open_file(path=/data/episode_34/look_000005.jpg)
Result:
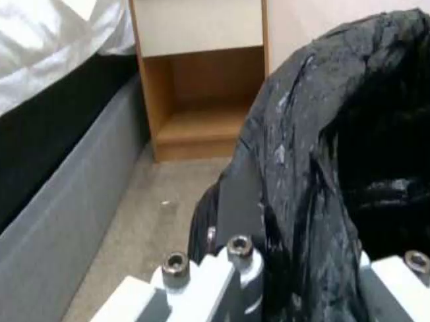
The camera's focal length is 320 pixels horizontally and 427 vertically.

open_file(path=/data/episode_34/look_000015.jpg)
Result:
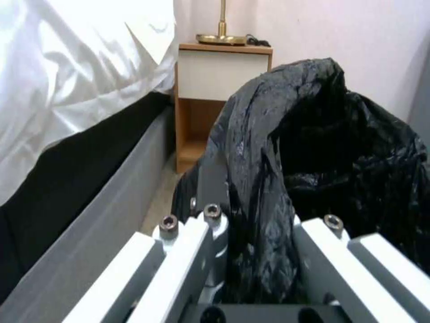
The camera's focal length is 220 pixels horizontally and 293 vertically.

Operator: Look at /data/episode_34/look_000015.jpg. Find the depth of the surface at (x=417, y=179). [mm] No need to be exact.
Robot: about 180 millimetres
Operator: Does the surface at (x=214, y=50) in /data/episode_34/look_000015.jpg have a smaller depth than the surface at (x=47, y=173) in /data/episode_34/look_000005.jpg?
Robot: nope
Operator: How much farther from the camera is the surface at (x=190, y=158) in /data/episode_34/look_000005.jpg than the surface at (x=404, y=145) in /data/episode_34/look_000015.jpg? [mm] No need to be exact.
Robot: 928 millimetres
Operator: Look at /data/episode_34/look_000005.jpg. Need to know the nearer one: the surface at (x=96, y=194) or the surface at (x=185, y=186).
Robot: the surface at (x=96, y=194)
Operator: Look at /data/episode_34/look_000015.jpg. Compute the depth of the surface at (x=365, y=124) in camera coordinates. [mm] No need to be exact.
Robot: about 190 millimetres
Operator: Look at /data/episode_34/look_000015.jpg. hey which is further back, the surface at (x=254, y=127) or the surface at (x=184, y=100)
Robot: the surface at (x=184, y=100)
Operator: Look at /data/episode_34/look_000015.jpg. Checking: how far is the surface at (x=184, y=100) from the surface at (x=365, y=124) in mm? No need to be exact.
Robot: about 908 millimetres
